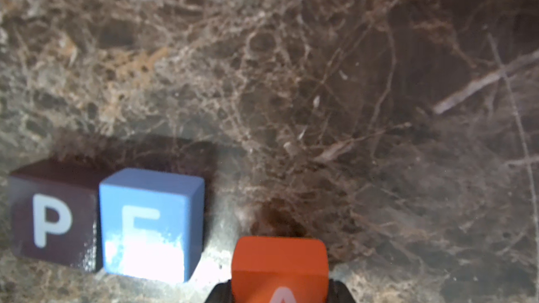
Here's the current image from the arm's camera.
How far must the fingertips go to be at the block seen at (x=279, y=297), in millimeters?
about 13 millimeters
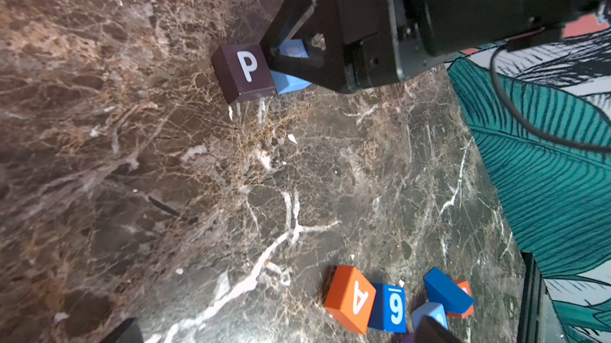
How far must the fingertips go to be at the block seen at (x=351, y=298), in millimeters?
about 102 millimeters
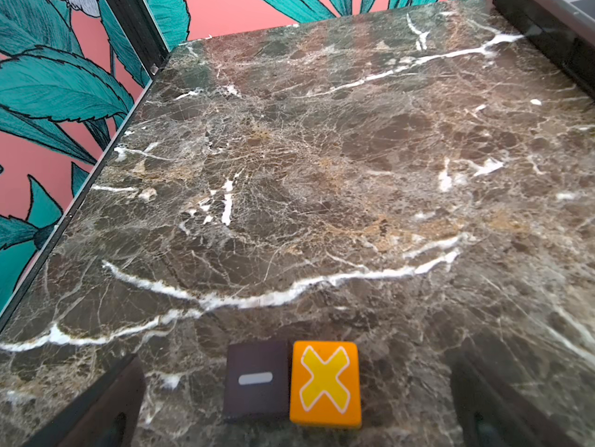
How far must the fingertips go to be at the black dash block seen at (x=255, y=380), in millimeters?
about 55 millimeters
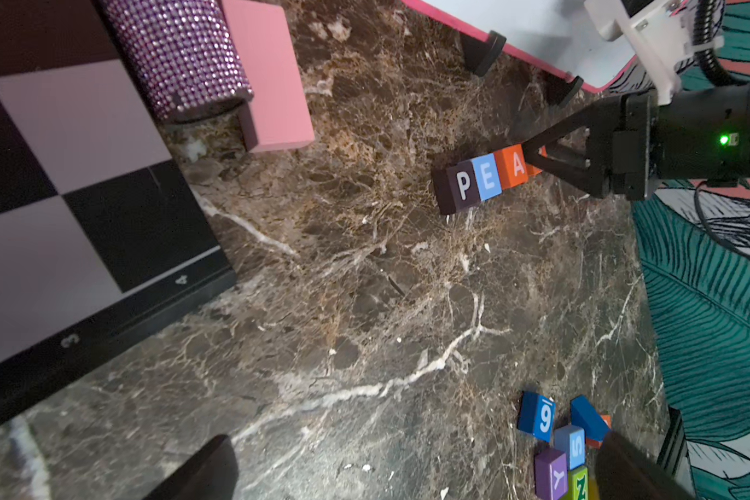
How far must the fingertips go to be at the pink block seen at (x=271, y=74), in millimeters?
about 156 millimeters
